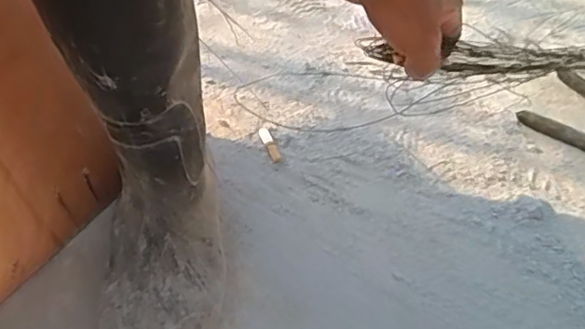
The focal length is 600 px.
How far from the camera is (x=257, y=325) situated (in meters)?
0.51

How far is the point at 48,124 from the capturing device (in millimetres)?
497

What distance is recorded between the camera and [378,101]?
27.07 inches

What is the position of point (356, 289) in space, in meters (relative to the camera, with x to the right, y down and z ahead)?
(0.055, 0.109, 0.536)

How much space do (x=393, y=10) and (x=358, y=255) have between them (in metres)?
0.25

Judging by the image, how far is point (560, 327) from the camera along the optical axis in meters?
0.52

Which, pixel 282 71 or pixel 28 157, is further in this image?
pixel 282 71

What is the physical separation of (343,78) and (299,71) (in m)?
0.05

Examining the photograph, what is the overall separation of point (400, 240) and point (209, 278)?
0.608 ft

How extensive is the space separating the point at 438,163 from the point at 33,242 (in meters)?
0.40

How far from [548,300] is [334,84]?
12.48 inches

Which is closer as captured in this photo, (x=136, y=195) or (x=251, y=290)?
(x=136, y=195)

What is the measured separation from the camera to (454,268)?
0.56m

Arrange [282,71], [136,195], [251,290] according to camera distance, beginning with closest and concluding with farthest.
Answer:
[136,195]
[251,290]
[282,71]

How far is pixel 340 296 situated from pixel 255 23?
0.39 meters

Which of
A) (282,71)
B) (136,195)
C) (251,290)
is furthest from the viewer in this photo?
(282,71)

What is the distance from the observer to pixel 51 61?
1.587 ft

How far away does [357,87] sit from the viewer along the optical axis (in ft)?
2.29

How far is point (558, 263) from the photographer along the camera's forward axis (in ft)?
1.84

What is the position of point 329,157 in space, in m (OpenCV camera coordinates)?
(0.037, -0.009, 0.631)

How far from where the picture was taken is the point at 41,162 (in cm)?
50.3

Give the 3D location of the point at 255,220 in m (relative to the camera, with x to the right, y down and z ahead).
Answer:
(-0.036, 0.053, 0.575)
